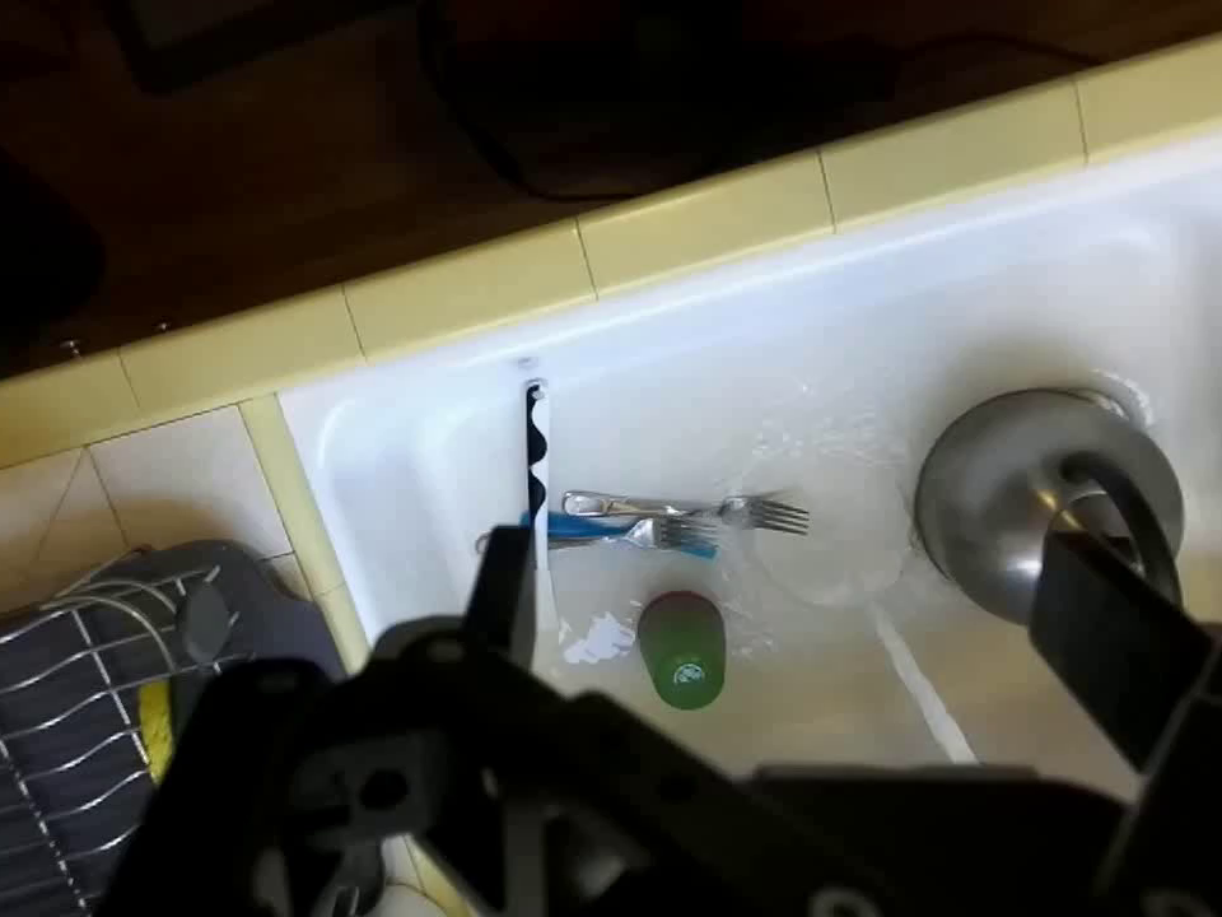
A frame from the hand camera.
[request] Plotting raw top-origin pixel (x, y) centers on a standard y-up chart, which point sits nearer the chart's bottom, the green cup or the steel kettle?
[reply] the steel kettle
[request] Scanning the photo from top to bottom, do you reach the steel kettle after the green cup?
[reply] no
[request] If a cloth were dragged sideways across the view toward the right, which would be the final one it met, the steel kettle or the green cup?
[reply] the steel kettle
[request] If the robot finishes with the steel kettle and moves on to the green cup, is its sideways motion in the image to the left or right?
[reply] left
